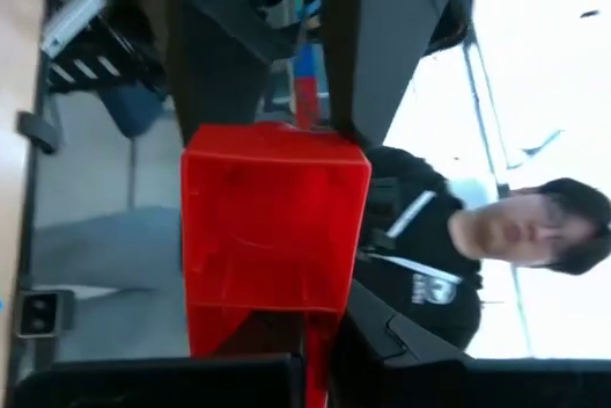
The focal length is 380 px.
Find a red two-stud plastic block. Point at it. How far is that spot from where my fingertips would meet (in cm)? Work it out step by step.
Where the fingertips would meet: pixel (310, 278), depth ≈ 11.0 cm
Red two-stud plastic block: pixel (277, 177), depth ≈ 6.7 cm
Ahead = object depth − fingertip depth = 6.7 − 11.0 = -4.3 cm
Right of the fingertips ≈ -1.0 cm
Down from the fingertips ≈ -2.5 cm
Total distance = √(ahead² + right² + down²) = √((-4.3)² + (-1.0)² + (-2.5)²) = 5.1 cm
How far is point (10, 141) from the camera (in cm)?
38.7
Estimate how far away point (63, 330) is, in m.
0.362
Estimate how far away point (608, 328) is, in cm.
233.7
